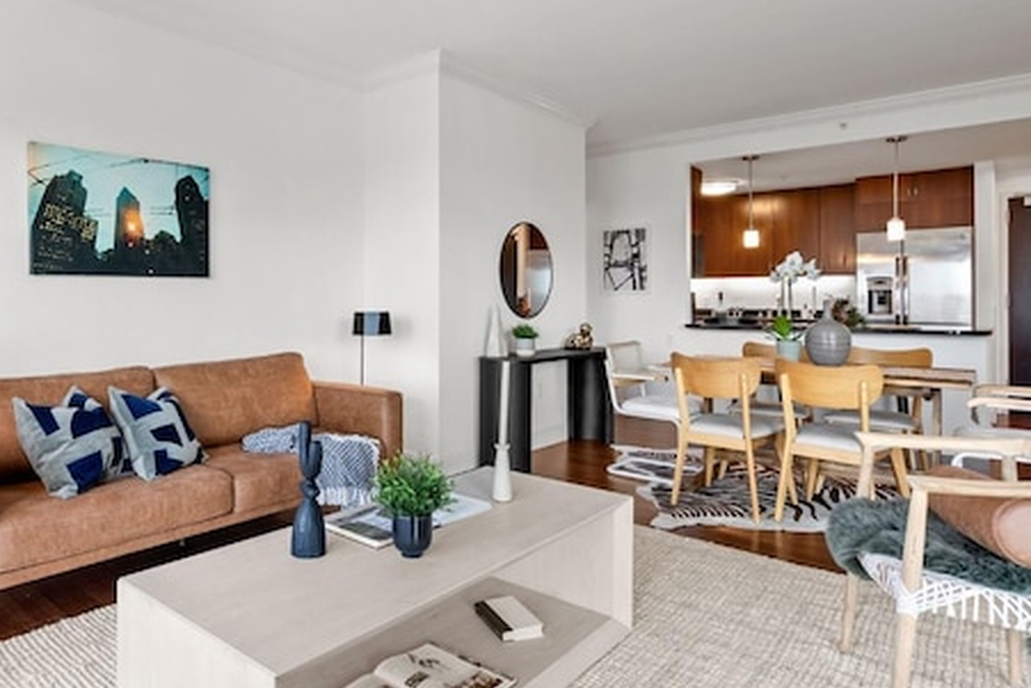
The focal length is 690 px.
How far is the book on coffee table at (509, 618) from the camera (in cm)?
218.2
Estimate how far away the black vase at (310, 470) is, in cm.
189.1
